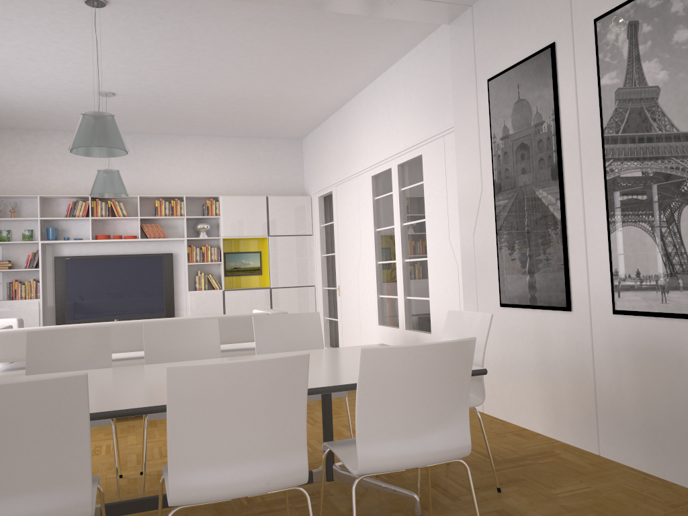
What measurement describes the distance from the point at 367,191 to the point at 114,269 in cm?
411

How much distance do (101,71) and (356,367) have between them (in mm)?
5112

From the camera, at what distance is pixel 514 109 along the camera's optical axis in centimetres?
435

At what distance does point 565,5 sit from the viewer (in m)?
3.85

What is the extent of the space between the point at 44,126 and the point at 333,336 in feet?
17.5

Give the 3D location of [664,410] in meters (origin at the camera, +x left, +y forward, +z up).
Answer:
(-1.73, 3.21, -0.89)

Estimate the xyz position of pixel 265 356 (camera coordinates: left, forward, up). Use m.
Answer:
(0.47, 3.51, -0.65)

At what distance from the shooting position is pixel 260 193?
9.89 metres

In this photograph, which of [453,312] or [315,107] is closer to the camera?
[453,312]

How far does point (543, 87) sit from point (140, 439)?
12.7 ft

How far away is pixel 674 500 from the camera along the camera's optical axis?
9.65 ft

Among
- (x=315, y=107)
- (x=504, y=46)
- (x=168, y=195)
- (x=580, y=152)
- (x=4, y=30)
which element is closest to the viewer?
(x=580, y=152)

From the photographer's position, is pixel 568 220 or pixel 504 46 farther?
pixel 504 46

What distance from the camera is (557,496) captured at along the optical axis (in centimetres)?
306

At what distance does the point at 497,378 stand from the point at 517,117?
2000 mm

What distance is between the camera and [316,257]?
9550mm

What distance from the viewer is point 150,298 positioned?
905 cm

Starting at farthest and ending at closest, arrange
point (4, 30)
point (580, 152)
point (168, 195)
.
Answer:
1. point (168, 195)
2. point (4, 30)
3. point (580, 152)

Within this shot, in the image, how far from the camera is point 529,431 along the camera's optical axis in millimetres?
4259

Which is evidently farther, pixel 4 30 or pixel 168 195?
pixel 168 195

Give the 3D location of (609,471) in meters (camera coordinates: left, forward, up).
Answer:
(-1.51, 3.39, -1.28)

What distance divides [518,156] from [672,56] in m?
1.35

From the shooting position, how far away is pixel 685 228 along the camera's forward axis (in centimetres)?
304
